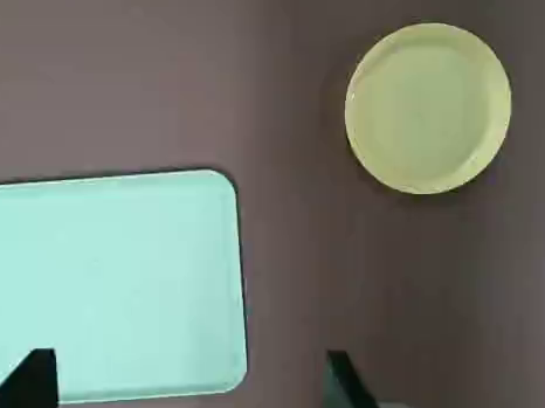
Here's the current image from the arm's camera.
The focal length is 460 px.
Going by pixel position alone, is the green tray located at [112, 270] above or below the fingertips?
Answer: Above.
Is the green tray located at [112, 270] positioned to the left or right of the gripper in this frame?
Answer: Left.
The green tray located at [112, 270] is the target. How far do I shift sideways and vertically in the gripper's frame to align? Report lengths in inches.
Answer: Left 4.7 inches, down 2.7 inches.
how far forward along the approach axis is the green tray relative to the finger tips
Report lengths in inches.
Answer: 14.5 inches.
